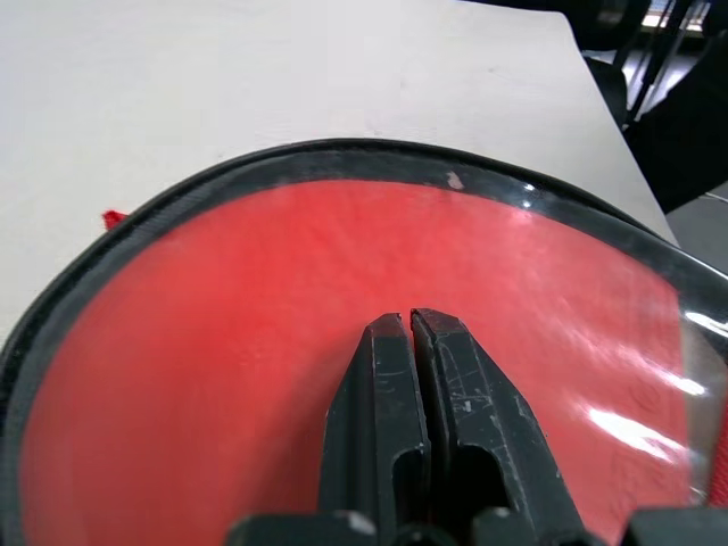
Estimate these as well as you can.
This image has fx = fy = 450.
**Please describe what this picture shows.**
The picture shows a black two-fingered gripper over a rounded red item with a clear, shiny covering and a black border, resting on a pale table.

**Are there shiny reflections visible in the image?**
Yes, shiny reflections are visible.

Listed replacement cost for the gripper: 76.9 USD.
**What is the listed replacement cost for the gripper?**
The listed replacement cost is 76.9 USD.

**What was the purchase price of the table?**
The photo does not allow me to tell what the table cost.

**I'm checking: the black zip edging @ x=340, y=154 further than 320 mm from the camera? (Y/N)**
N.

